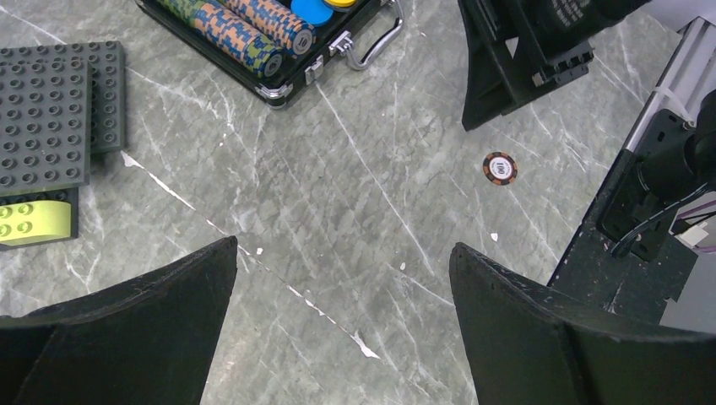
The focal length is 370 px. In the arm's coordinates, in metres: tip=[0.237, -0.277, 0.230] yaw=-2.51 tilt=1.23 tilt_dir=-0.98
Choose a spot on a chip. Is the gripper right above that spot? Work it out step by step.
Chip: at (498, 164)
Spot straight below the gripper: (323, 297)
Error right in the picture ≈ 0.189 m
Error up in the picture ≈ 0.150 m
Picture right, in the arm's axes = (cos(yaw), sin(yaw)) = (cos(-2.51), sin(-2.51)) = (-0.807, -0.590)
Picture up, in the arm's axes = (-sin(yaw), cos(yaw)) = (0.590, -0.807)
Move = error right × picture right + error up × picture up = 0.189 × (-0.807, -0.590) + 0.150 × (0.590, -0.807) = (-0.064, -0.233) m
Goal = tip + move = (0.237, -0.277) + (-0.064, -0.233) = (0.173, -0.510) m
Length of the move = √((-0.064)² + (-0.233)²) = 0.242 m
Lined up (within 0.02 m)? 0.242 ≥ 0.02, so no
